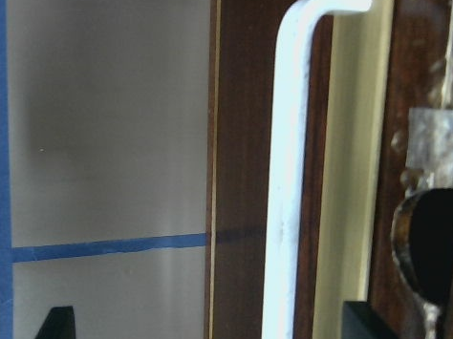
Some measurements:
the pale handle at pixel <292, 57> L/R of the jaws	right
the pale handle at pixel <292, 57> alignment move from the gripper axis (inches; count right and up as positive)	(1.2, 3.6)
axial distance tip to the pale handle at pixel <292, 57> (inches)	0.3
